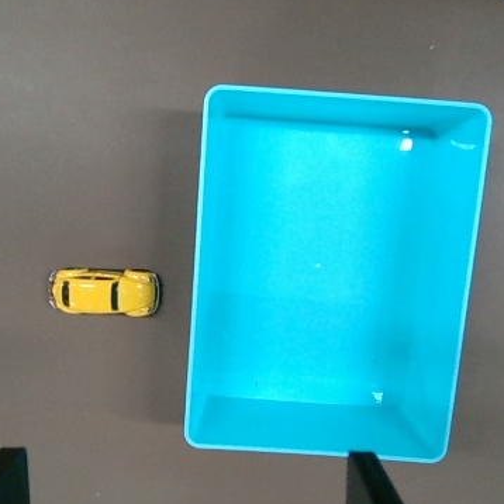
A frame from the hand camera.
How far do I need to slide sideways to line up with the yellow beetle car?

0.134m to the left.

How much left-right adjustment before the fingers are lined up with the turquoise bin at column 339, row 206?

0.129m to the right.

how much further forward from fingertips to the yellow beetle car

About 0.382m.

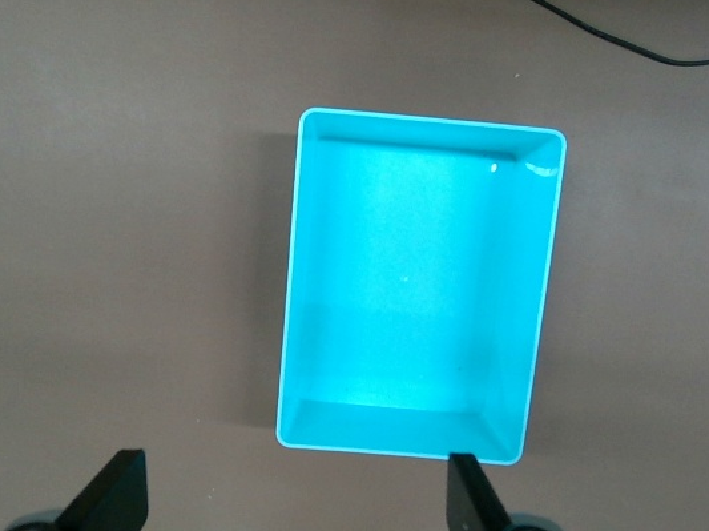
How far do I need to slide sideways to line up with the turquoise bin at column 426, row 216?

0.114m to the right.

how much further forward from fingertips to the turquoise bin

About 0.414m.

